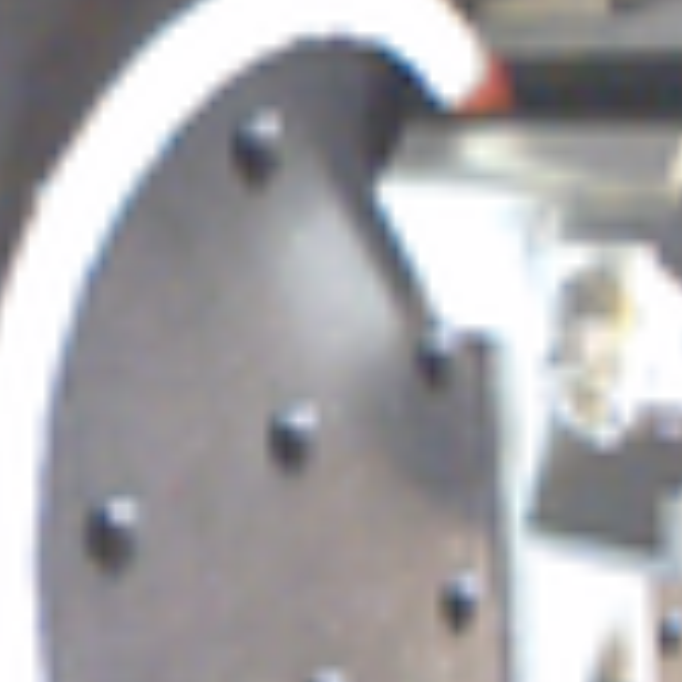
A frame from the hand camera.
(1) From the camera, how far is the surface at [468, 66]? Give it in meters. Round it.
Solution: Approximately 0.14 m.
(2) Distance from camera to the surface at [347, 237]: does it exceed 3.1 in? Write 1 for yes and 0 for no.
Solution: 1
